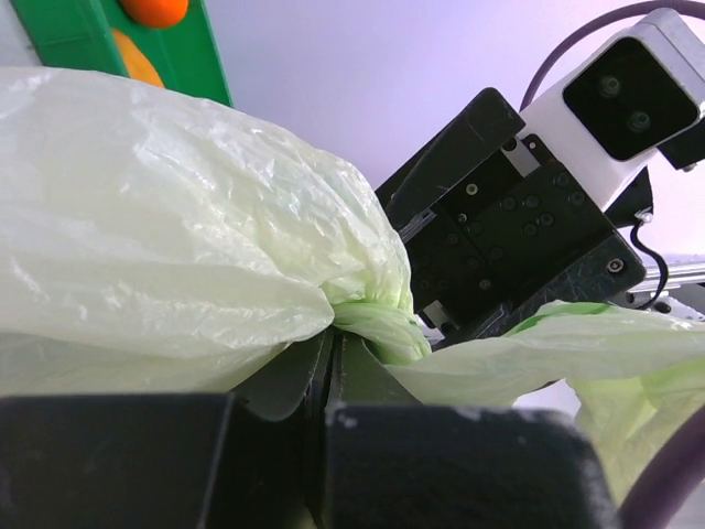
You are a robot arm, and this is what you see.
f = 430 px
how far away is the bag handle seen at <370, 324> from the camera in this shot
11.7 centimetres.
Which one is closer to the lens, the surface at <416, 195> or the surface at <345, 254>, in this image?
It looks like the surface at <345, 254> is nearer.
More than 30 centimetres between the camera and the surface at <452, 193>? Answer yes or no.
no
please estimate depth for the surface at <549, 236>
I'd say 18.6 centimetres.
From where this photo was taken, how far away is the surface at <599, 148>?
18.3 centimetres from the camera.
